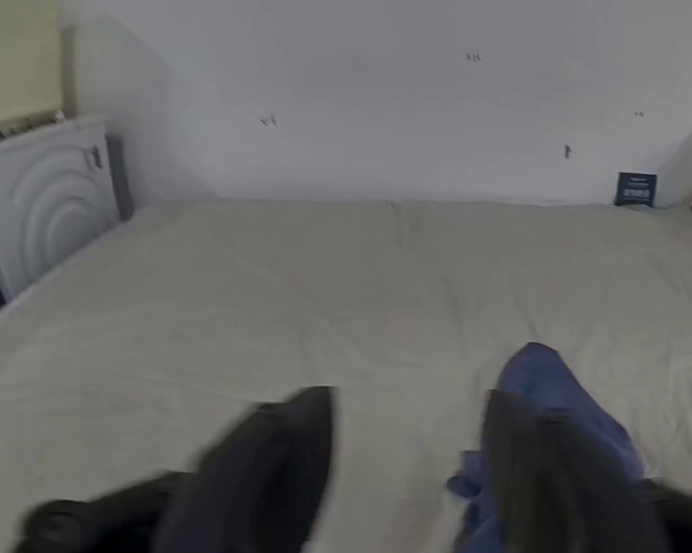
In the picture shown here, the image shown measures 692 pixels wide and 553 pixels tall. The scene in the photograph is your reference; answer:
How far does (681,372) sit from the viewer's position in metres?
0.379

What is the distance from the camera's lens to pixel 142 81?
112.1 centimetres

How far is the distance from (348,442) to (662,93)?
1.409m

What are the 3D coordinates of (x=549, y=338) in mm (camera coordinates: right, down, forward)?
(299, 101, 500)

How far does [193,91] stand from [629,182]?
156.8 centimetres

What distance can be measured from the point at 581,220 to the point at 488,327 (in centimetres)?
62.2

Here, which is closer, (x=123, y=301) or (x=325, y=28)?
(x=123, y=301)

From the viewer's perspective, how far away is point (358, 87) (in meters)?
1.037

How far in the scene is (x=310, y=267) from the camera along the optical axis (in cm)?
74.2

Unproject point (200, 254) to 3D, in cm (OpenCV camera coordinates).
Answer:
(-33.1, -4.2, 81.3)

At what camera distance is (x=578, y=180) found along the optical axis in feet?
3.450

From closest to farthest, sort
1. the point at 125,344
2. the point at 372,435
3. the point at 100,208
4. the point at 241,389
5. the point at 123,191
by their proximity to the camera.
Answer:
the point at 372,435, the point at 241,389, the point at 125,344, the point at 100,208, the point at 123,191

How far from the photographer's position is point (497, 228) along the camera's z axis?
0.877 metres

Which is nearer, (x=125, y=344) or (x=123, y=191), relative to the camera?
(x=125, y=344)

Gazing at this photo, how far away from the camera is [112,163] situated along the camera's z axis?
1.288 meters

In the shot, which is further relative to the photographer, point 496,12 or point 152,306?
point 496,12

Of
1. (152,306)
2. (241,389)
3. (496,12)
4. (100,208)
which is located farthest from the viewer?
(100,208)

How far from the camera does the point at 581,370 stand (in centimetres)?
43.3

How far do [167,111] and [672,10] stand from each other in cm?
183.5

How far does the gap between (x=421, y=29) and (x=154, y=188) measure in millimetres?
1112

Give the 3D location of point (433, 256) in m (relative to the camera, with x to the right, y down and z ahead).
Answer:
(0.183, -0.041, 0.764)

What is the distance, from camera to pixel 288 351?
526mm

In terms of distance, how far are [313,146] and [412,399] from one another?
92.4 cm
